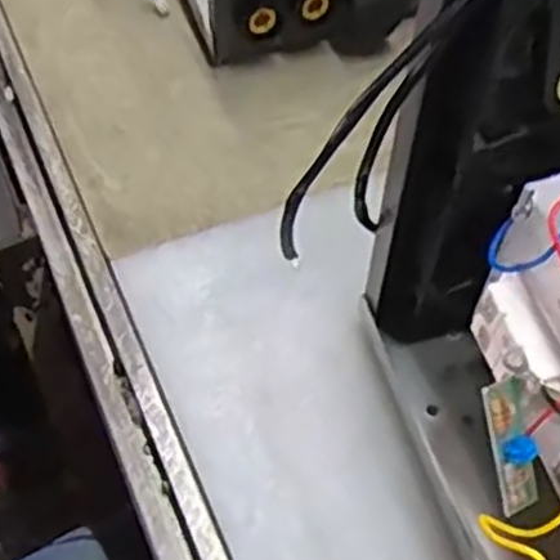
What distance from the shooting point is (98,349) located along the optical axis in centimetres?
60.2

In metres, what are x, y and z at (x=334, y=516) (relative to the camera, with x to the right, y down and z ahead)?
(0.034, 0.147, 0.532)

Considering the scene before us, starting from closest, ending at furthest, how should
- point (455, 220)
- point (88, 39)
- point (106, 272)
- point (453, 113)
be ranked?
point (453, 113) → point (455, 220) → point (106, 272) → point (88, 39)

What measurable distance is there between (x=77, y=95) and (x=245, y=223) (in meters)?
0.204

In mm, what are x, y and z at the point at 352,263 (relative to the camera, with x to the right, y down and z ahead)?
(51, -10, 642)

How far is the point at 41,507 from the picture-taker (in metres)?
0.937

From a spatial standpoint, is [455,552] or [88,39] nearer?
[455,552]

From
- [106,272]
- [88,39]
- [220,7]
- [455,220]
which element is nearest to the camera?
[455,220]

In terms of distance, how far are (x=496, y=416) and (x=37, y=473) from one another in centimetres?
64.4

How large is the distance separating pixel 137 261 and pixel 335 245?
147 mm

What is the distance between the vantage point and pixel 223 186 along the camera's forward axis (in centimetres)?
68.2

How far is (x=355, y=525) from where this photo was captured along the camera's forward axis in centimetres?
52.7

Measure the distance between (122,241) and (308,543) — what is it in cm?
27.4

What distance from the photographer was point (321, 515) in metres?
0.533

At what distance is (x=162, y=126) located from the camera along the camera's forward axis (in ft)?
2.372

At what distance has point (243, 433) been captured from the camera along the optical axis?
57.3cm

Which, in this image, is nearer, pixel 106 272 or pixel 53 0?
pixel 106 272

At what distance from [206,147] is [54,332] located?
0.196 metres

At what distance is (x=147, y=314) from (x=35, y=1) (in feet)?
1.233

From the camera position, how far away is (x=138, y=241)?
0.664m

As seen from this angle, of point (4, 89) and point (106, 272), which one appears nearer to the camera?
point (106, 272)

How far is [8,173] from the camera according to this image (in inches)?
26.99

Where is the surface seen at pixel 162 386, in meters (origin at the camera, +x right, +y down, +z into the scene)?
(-0.080, 0.073, 0.589)
